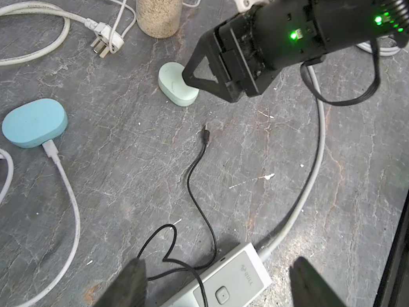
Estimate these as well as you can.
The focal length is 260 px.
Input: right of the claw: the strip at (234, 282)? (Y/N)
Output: Y
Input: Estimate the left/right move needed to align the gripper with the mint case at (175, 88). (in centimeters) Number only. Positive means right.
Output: -5.6
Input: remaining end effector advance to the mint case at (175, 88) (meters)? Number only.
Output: 0.270
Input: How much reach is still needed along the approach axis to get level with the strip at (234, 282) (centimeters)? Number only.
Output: 10.4
